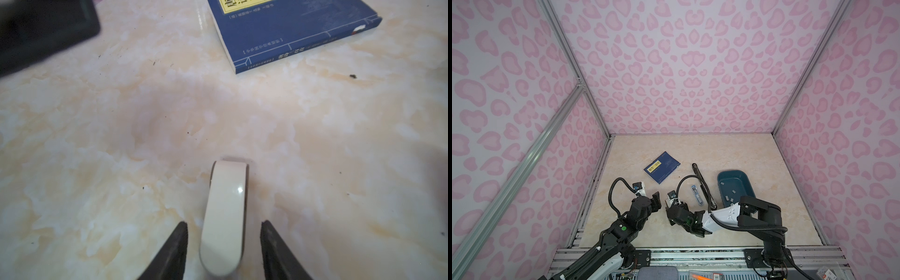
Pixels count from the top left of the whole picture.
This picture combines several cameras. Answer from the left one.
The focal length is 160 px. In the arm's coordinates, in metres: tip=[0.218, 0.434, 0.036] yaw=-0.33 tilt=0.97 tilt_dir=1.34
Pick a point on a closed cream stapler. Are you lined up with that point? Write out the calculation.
Closed cream stapler: at (227, 184)
Going straight down, the gripper lands at: (220, 229)
Offset right in the picture ≈ 0.005 m
Offset up in the picture ≈ 0.025 m
Picture right, in the arm's axes = (cos(yaw), sin(yaw)) = (cos(-0.33), sin(-0.33)) = (0.946, -0.324)
Picture up, in the arm's axes = (-sin(yaw), cos(yaw)) = (0.324, 0.946)
Move = offset right × picture right + offset up × picture up = 0.005 × (0.946, -0.324) + 0.025 × (0.324, 0.946) = (0.013, 0.022) m
Goal = tip + move = (0.218, 0.434) + (0.013, 0.022) = (0.231, 0.456) m
Distance to move = √(0.013² + 0.022²) = 0.026 m
Lined up (within 0.02 m)? 0.026 ≥ 0.02, so no
